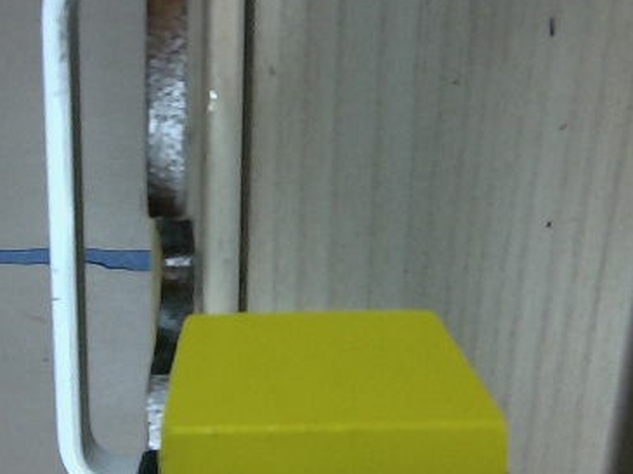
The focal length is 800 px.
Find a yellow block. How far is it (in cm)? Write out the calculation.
Location: (335, 452)
Endpoints: (160, 464), (505, 464)
Size in pixels = 505 - 160 = 345 px
Actual size: about 5.0 cm
Depth = focal length * actual size / size in pixels = 800 * 5.0 / 345 = 11.6 cm
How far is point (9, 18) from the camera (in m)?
0.365
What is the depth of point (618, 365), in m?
0.276
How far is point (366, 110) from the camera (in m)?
0.255
